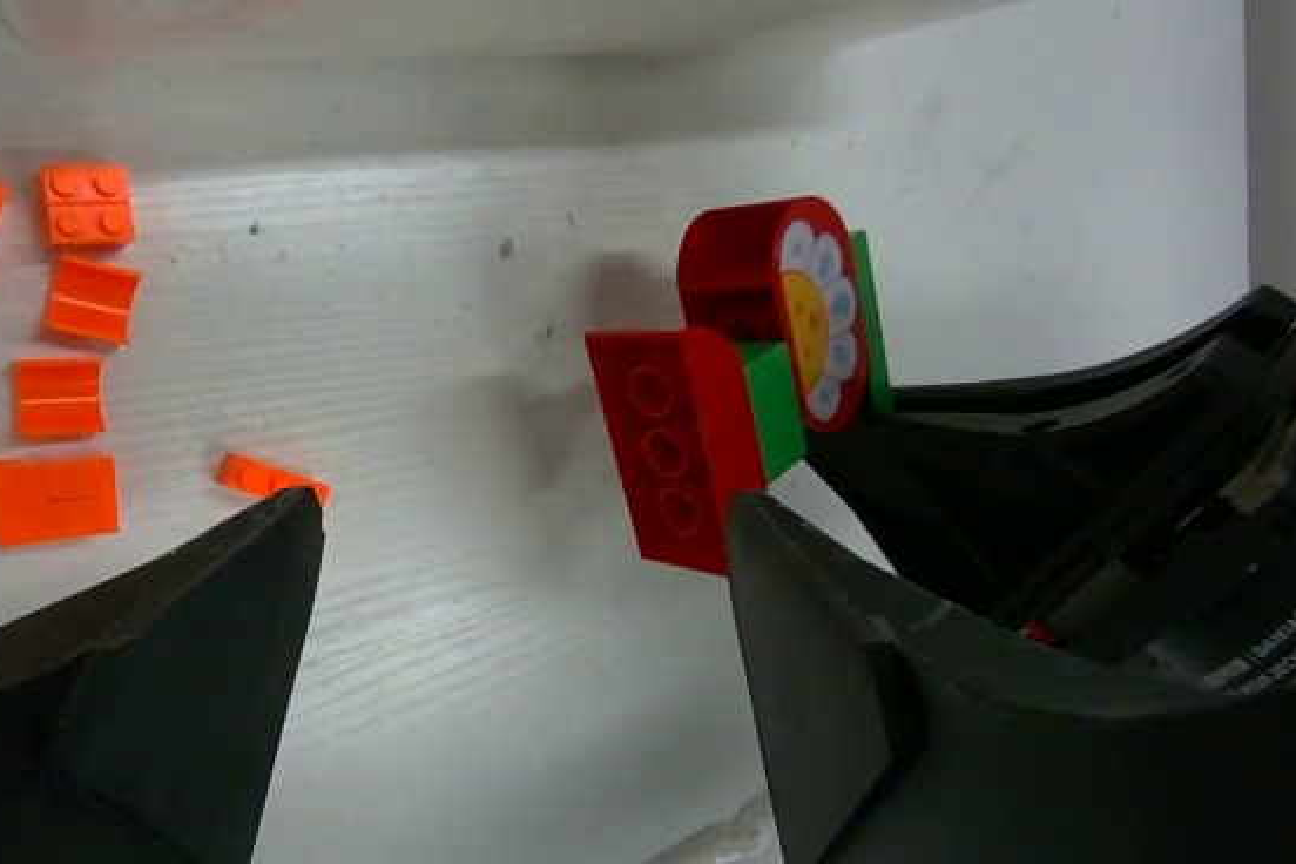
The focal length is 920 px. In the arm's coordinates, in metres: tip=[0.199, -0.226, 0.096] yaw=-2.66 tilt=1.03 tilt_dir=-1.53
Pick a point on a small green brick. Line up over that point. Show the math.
Small green brick: pixel (881, 393)
Where the gripper would land: (323, 474)
Offset right in the image ≈ 0.145 m
Offset up in the image ≈ 0.019 m
Image right, in the arm's axes = (cos(yaw), sin(yaw)) = (cos(-2.66), sin(-2.66)) = (-0.886, -0.463)
Image up, in the arm's axes = (-sin(yaw), cos(yaw)) = (0.463, -0.886)
Move = offset right * image right + offset up * image up = 0.145 * (-0.886, -0.463) + 0.019 * (0.463, -0.886) = (-0.120, -0.084) m
Target = tip + move = (0.199, -0.226) + (-0.120, -0.084) = (0.079, -0.310) m
Length of the move = sqrt((-0.120)^2 + (-0.084)^2) = 0.146 m
Already lined up (within 0.02 m)? 0.146 >= 0.02, so no
